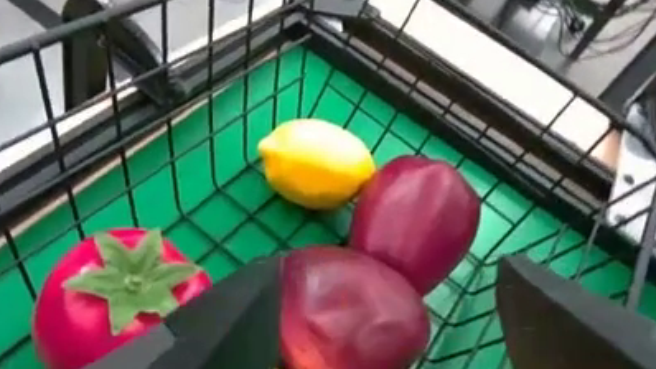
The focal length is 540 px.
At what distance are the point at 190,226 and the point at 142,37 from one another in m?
0.12

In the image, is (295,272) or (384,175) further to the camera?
(384,175)

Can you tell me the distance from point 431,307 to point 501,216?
8.0cm

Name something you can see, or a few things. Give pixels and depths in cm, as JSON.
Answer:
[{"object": "lemon", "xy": [317, 162], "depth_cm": 30.1}]

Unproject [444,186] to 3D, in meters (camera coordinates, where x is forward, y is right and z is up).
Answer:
(0.284, 0.062, -0.001)

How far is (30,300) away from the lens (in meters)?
0.25

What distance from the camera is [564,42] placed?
2241mm

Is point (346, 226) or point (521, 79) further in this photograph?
point (521, 79)

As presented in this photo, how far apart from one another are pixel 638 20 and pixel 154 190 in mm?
2644

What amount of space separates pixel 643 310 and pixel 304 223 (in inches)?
9.69

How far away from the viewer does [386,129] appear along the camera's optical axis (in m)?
0.35

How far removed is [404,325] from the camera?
0.23 m

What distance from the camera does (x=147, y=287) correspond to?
0.20 m

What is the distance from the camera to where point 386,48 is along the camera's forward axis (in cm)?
44.2

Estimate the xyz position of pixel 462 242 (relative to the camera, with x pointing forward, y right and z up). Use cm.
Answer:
(28.3, 7.2, -3.1)

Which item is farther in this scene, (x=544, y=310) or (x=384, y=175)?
(x=384, y=175)

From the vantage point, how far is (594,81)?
2.12m

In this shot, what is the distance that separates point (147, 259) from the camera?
20.2 centimetres
